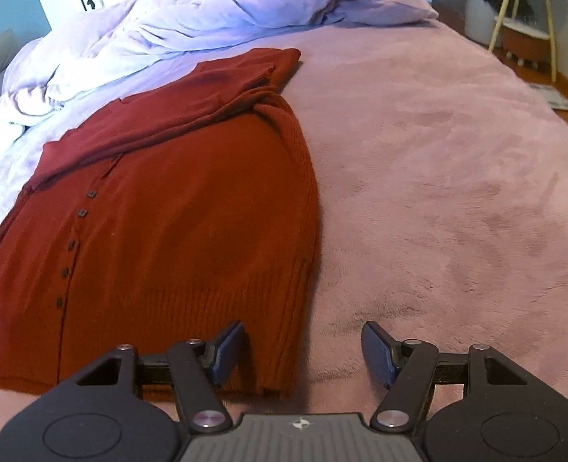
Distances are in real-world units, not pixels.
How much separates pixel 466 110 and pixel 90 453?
361mm

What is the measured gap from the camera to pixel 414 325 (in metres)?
0.145

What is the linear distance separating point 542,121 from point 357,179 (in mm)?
236

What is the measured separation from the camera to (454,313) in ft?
0.467

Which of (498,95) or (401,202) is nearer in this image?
(401,202)

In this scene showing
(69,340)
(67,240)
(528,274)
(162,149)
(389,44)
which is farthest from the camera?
(389,44)

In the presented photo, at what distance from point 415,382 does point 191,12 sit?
804 mm

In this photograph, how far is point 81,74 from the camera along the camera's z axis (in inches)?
26.53

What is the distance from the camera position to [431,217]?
7.33 inches

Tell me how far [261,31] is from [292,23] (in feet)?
0.232

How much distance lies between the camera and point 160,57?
25.97 inches

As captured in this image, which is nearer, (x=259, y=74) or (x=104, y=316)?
(x=104, y=316)

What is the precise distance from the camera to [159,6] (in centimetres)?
61.6

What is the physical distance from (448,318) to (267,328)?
0.096m

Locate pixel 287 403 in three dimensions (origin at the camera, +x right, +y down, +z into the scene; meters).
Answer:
(0.001, 0.086, 0.139)

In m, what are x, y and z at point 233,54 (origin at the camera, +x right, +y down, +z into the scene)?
(-0.104, -0.355, 0.546)

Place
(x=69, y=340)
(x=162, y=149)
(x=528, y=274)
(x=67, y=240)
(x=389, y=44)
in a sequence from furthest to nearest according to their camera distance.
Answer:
(x=389, y=44) > (x=162, y=149) > (x=67, y=240) > (x=69, y=340) > (x=528, y=274)

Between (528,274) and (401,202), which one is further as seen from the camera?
(401,202)

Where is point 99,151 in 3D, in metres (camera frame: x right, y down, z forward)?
(-0.252, -0.112, 0.360)

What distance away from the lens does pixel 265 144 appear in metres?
0.274

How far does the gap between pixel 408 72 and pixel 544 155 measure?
21.4 centimetres

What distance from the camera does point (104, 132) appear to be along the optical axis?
1.302 feet

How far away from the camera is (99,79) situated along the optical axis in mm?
678
